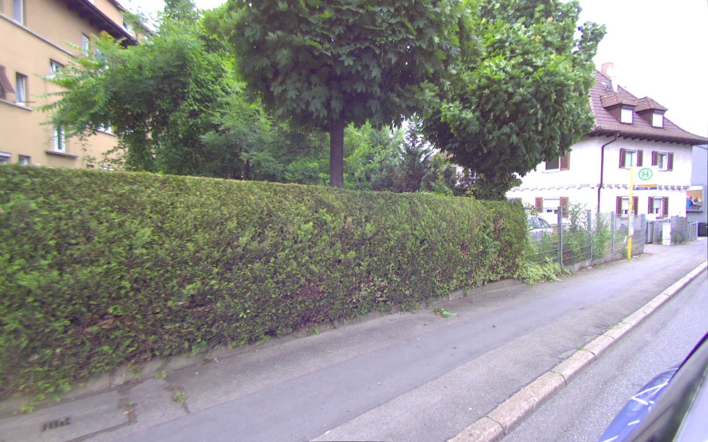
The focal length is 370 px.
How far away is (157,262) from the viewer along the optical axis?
2.84m

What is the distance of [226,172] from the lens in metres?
10.2

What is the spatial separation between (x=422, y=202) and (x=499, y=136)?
237 centimetres

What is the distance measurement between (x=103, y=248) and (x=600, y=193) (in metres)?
26.0

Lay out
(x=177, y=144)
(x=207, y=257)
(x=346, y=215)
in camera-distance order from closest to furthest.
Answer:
1. (x=207, y=257)
2. (x=346, y=215)
3. (x=177, y=144)

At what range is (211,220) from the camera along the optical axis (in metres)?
3.13

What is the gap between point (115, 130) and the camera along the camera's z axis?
9.82 metres

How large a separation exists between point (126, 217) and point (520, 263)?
7017mm

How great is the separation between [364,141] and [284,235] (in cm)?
696

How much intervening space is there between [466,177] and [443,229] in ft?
11.9

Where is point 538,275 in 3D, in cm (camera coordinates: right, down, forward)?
(408, 122, 786)

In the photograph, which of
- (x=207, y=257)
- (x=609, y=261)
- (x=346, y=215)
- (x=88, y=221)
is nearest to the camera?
(x=88, y=221)

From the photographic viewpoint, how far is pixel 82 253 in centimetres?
255

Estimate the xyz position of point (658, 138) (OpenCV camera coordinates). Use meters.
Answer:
(20.05, -4.90, 23.74)

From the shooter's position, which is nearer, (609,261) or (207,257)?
(207,257)

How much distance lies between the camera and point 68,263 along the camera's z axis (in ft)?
8.29

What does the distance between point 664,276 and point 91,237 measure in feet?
39.7

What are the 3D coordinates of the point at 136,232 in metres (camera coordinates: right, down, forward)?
(-1.61, 0.12, 2.77)

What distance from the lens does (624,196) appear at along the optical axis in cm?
2304

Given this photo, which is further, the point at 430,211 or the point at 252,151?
the point at 252,151

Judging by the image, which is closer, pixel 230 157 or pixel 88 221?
pixel 88 221

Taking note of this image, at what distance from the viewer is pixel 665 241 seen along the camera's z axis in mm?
20372

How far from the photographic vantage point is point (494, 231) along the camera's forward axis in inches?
264
